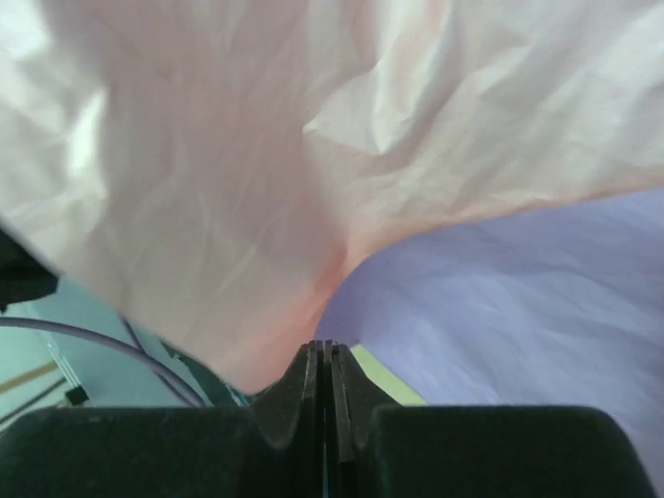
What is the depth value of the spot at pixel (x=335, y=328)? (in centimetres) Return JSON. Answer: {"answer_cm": 25.5}
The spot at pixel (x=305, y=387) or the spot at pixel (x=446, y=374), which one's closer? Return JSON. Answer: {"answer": "spot at pixel (x=305, y=387)"}
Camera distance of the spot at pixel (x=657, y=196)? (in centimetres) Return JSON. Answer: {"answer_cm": 14.0}
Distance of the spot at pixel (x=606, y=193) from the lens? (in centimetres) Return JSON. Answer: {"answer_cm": 14.9}
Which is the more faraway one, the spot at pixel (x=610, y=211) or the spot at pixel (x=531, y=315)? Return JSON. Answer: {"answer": "spot at pixel (x=531, y=315)"}
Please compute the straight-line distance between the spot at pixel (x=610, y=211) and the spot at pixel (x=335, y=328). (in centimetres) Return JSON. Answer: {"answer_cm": 15.1}
